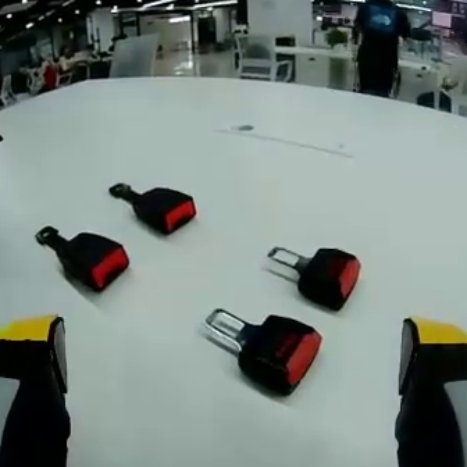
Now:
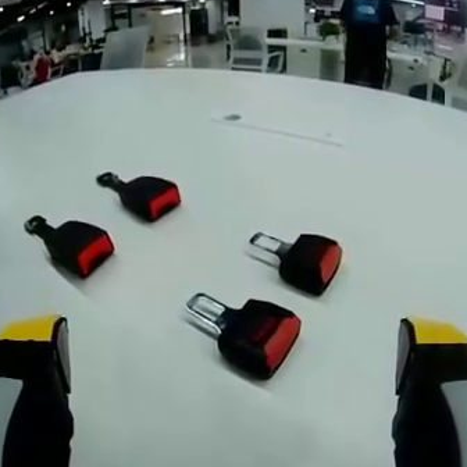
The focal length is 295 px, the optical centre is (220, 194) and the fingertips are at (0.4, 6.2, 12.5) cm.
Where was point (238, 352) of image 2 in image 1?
[259, 369]
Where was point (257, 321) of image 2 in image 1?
[279, 337]
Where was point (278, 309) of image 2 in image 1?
[299, 325]
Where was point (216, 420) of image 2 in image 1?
[235, 435]
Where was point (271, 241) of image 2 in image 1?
[289, 255]
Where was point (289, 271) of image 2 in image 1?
[308, 286]
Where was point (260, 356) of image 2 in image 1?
[282, 372]
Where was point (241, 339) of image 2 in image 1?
[262, 356]
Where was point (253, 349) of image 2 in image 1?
[275, 366]
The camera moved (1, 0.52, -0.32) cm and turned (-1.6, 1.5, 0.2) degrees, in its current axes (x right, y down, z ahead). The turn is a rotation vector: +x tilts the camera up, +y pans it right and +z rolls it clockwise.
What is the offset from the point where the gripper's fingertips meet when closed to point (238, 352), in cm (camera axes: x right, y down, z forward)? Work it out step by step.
Match in image 1: (259, 369)
Lens distortion: too large to triangulate
Depth ≈ 18.0 cm
Right of the camera ≈ 1.2 cm
Down from the camera ≈ 10.9 cm
Offset = (right, down, depth) − fingertips = (1.2, 10.9, 18.0) − (0.4, 6.2, 12.5) = (0.8, 4.7, 5.5) cm
If I closed now, would that point be between the fingertips? no
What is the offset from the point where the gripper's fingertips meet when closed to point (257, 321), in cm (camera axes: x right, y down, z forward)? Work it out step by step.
Match in image 1: (279, 337)
Lens distortion: too large to triangulate
Depth ≈ 19.3 cm
Right of the camera ≈ 2.6 cm
Down from the camera ≈ 9.0 cm
Offset = (right, down, depth) − fingertips = (2.6, 9.0, 19.3) − (0.4, 6.2, 12.5) = (2.2, 2.8, 6.8) cm
If I closed now, would that point be between the fingertips? no
